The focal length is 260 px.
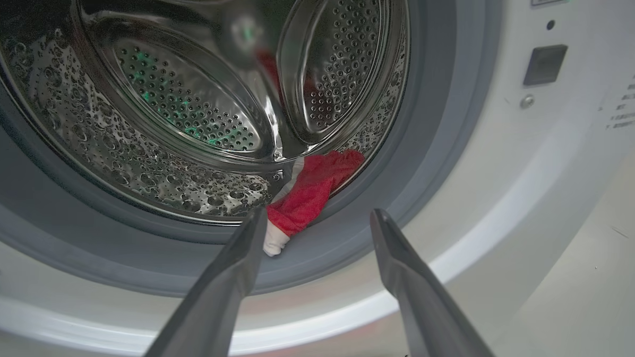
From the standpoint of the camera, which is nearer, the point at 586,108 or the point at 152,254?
the point at 586,108

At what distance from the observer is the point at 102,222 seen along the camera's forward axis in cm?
20.8

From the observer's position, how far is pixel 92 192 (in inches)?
8.56

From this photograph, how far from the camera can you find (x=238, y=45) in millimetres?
426

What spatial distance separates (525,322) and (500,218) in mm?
403

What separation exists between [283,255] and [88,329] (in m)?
0.186

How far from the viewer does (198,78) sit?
0.442 m

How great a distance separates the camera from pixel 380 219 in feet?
0.310

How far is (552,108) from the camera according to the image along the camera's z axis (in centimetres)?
16.1

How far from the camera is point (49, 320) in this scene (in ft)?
0.676

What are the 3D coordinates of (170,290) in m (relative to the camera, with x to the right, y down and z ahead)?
(-0.125, 0.096, 0.215)

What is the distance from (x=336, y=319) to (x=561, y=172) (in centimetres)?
23.4

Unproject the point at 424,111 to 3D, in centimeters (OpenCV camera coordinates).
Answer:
(6.9, -4.3, 16.9)

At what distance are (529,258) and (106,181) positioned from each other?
15.95 inches

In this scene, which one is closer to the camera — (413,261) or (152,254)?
(413,261)

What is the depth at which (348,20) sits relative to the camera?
0.431m

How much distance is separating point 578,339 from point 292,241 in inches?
21.62

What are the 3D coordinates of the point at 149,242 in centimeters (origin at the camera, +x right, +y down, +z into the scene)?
(-14.6, 5.6, 22.3)

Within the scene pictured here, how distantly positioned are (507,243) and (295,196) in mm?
196

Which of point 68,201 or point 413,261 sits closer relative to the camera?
point 413,261

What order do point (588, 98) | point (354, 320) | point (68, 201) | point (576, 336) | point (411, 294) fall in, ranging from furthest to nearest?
point (576, 336) > point (354, 320) > point (68, 201) > point (588, 98) > point (411, 294)

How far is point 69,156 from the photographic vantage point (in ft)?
0.708

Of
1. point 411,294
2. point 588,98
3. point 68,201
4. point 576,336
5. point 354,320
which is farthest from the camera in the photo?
point 576,336
